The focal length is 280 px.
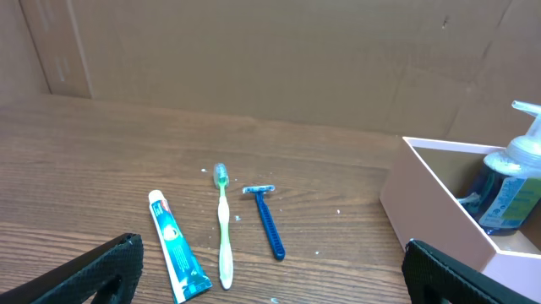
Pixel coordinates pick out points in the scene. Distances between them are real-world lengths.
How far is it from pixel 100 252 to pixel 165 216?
242 millimetres

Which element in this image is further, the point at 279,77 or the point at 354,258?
the point at 279,77

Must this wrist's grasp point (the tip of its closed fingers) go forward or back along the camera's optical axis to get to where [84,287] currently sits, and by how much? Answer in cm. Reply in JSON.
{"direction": "back", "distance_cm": 2.7}

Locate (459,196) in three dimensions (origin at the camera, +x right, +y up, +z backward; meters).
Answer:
(0.272, -0.063, -0.394)

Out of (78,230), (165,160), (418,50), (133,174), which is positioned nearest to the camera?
(78,230)

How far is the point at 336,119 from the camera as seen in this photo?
61.8cm

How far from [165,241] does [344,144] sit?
0.387 meters

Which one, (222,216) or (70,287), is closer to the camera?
(70,287)

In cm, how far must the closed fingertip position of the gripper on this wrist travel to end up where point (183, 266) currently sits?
20.1

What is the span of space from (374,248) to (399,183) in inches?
3.51

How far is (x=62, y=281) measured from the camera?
6.2 centimetres

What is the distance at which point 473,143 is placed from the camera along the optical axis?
63.0 centimetres

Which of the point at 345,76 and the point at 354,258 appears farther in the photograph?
the point at 345,76

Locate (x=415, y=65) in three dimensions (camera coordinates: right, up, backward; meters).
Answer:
(0.290, 0.176, -0.549)

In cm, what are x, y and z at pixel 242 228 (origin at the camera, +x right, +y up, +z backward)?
(-3.5, -9.0, -32.8)

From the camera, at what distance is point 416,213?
0.304 m

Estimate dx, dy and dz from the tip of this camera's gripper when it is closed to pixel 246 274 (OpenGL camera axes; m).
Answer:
(-0.024, -0.089, -0.180)

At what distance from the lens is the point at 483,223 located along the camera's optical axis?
0.348 meters

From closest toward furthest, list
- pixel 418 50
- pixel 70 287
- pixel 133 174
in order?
pixel 70 287 → pixel 133 174 → pixel 418 50

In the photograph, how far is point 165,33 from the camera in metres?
0.543

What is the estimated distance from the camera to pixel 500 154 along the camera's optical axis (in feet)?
1.081

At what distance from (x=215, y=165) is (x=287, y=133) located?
0.217 metres

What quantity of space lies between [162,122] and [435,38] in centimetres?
55.9

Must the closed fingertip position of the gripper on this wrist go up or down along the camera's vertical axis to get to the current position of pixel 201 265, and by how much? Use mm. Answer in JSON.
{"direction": "down", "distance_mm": 81}

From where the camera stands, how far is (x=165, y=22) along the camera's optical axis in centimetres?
53.2

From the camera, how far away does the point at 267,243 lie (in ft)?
1.027

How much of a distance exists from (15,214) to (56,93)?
428 mm
